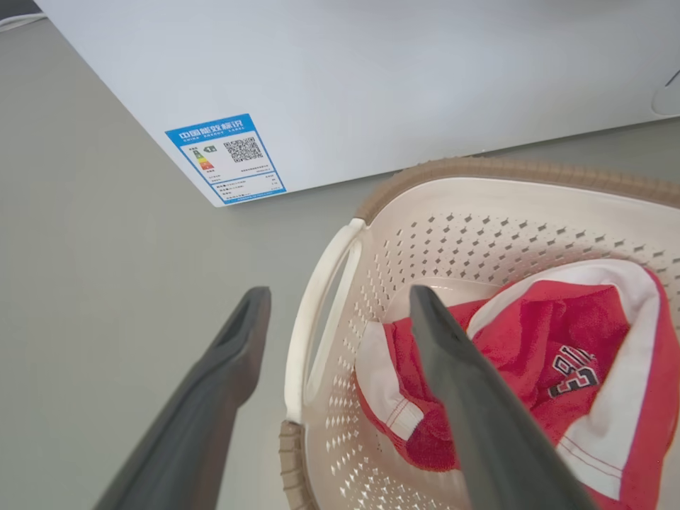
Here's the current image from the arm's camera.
Q1. the camera and the small blue energy label near (224, 159) more than 800 mm apart? Write 1 for yes and 0 for no.
A1. 0

Q2. the depth at pixel (146, 182)? A rough figure will do.
A2. 447 mm

Q3. Calculate the distance from the small blue energy label near (224, 159) to pixel (475, 474). A rough figure will do.
A3. 315 mm

Q4. what depth is pixel (353, 98) at
A rough figure will do.
A4. 266 mm

Q5. Check whether the distance from the camera to pixel (76, 336) exceeds 690 mm. Write 1 for yes and 0 for no.
A5. 0

